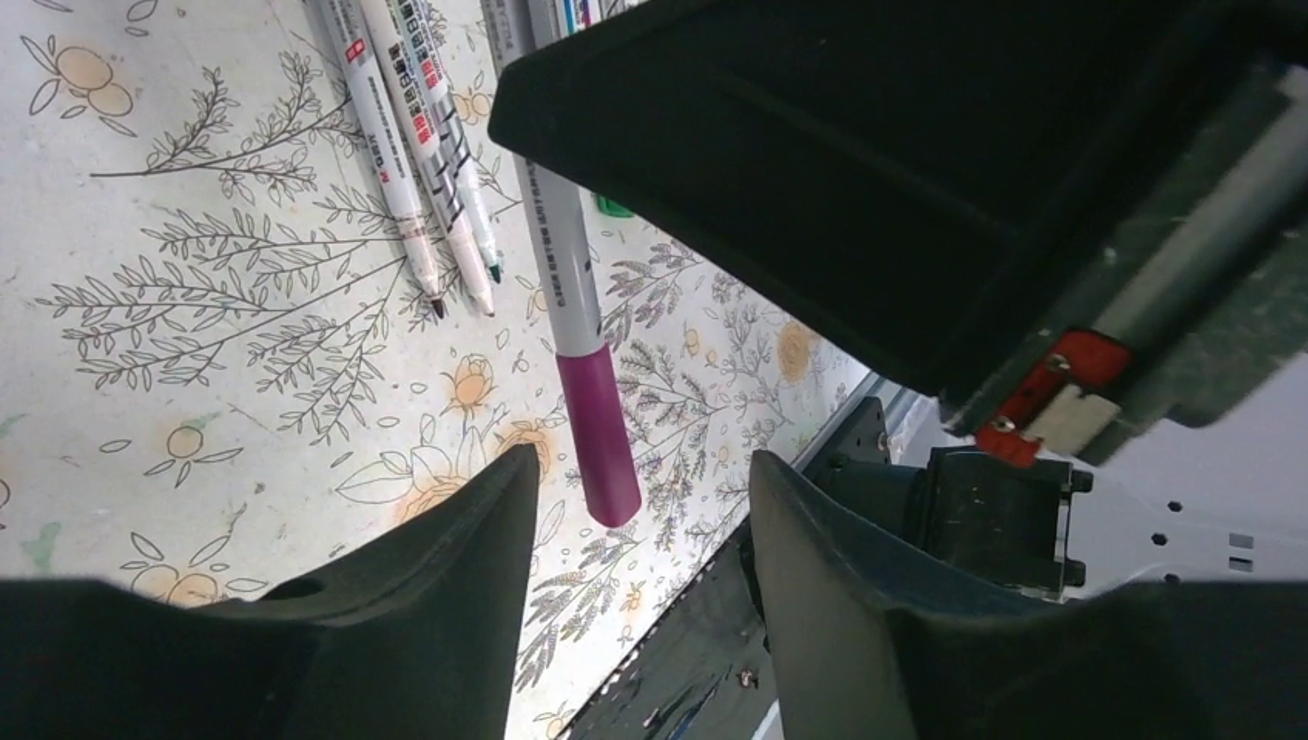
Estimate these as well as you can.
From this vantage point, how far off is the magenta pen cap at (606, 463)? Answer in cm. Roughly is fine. 14
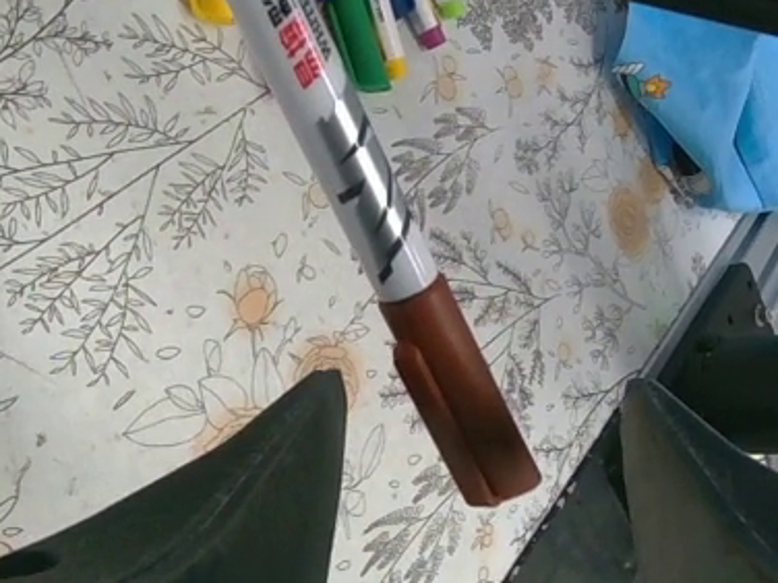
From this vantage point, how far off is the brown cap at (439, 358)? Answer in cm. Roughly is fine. 13
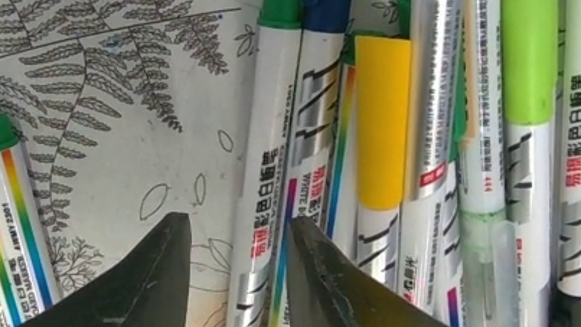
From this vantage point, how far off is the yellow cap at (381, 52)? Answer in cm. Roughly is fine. 13
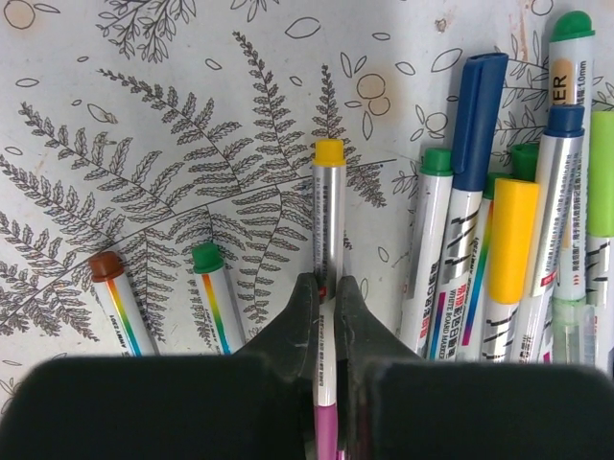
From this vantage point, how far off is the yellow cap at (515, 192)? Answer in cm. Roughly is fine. 12
